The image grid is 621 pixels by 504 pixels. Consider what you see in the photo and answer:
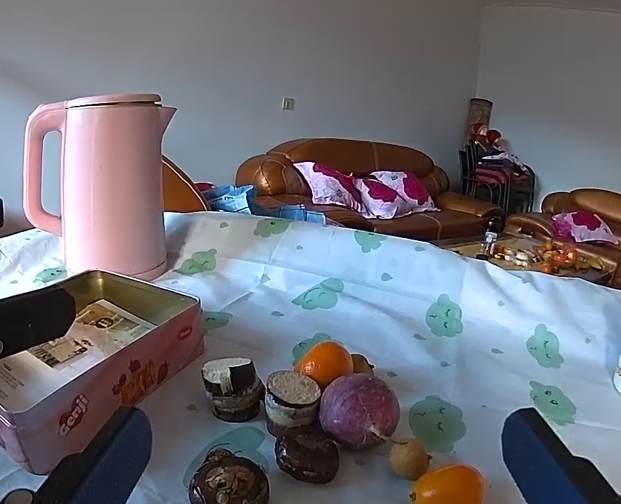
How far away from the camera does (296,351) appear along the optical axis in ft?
1.221

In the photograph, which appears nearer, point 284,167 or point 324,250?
point 324,250

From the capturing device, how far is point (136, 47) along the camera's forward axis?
7.391 feet

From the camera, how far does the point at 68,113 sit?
0.431 metres

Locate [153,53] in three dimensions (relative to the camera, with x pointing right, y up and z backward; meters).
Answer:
(-0.980, 1.255, -2.332)

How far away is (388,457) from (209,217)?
44.9 cm

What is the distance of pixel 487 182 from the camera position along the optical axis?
12.648ft

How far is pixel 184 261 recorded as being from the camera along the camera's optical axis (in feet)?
1.842

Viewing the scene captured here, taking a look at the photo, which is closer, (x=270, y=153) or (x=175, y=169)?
(x=175, y=169)

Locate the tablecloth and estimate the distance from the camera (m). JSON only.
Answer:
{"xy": [459, 310], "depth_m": 0.466}

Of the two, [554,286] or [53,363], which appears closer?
[53,363]

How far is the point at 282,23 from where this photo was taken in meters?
2.812

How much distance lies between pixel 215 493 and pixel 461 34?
492.4 centimetres

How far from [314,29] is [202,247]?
2968 millimetres

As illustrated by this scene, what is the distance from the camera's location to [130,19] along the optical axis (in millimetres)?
2166

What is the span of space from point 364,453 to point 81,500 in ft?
0.721

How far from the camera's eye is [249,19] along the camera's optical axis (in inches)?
104.36

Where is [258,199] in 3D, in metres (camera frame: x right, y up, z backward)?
(-0.314, 0.320, -2.536)
